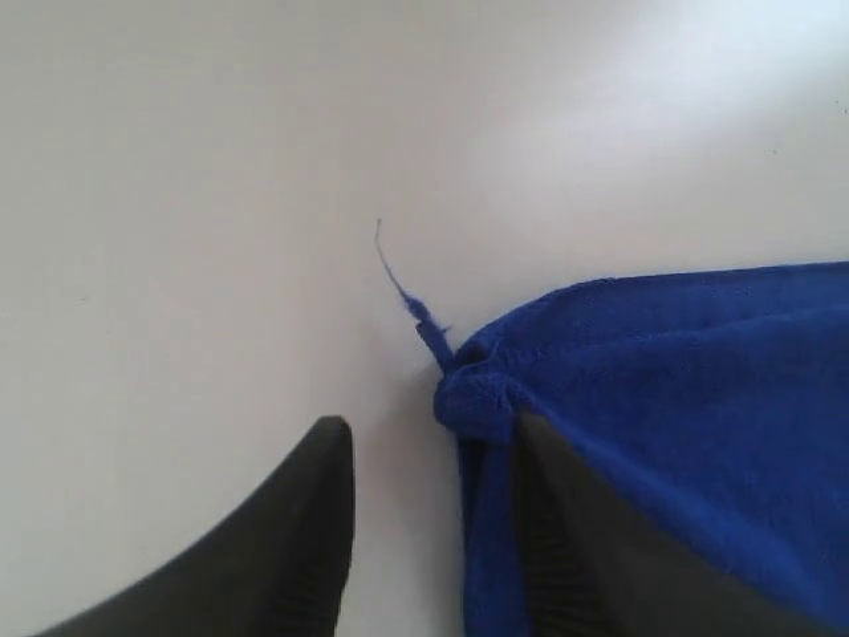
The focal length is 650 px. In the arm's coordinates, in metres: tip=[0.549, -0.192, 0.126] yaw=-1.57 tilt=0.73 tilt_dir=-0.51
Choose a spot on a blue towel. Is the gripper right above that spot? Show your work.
Blue towel: at (697, 388)
Where the gripper would land: (292, 462)
Gap right in the image ≈ 0.158 m
Gap up in the image ≈ 0.031 m
Image right, in the arm's axes = (cos(yaw), sin(yaw)) = (cos(-1.57), sin(-1.57)) = (0.001, -1.000)
Image up, in the arm's axes = (-sin(yaw), cos(yaw)) = (1.000, 0.001)
Move = gap right × image right + gap up × image up = 0.158 × (0.001, -1.000) + 0.031 × (1.000, 0.001) = (0.031, -0.158) m
Target = tip + move = (0.549, -0.192) + (0.031, -0.158) = (0.580, -0.350) m
Length of the move = √(0.031² + (-0.158)²) = 0.161 m
Lined up (within 0.02 m)? 0.161 ≥ 0.02, so no
